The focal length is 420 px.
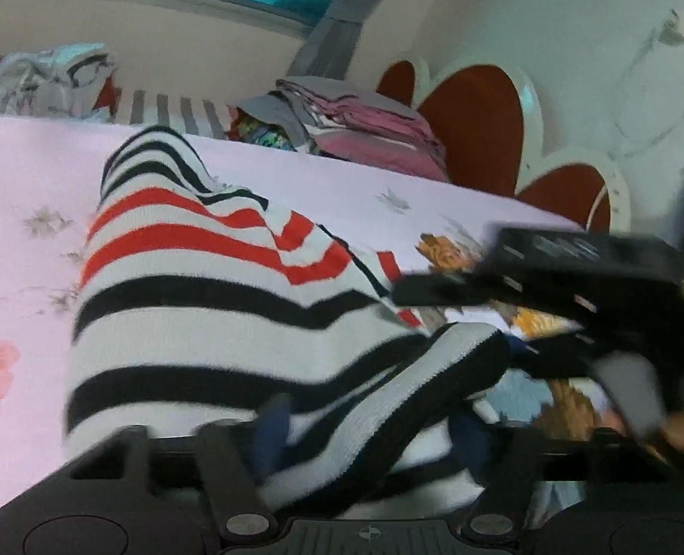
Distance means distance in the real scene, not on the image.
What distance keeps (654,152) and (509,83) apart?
0.573 meters

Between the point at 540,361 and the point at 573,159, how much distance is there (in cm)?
112.6

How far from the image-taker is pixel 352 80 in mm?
1893

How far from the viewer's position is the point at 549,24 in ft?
3.984

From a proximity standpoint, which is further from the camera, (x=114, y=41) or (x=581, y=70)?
(x=114, y=41)

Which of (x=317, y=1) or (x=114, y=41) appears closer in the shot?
(x=114, y=41)

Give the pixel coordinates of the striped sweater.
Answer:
(215, 299)

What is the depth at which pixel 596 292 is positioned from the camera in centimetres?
13.3

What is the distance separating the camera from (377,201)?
52.2cm

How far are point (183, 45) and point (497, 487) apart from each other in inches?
73.91

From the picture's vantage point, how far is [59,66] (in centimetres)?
95.3

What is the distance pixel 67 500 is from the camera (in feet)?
0.187

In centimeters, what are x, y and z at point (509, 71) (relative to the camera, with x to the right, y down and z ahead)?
(58.1, -75.4, 127.3)

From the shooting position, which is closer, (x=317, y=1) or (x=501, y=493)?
(x=501, y=493)

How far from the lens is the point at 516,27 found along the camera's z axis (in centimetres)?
134.1

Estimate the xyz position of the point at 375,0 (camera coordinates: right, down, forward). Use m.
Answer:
(0.125, -1.302, 1.629)

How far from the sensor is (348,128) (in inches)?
41.24

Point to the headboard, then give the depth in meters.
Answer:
(475, 115), 1.387 meters

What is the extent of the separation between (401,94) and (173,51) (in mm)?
1031
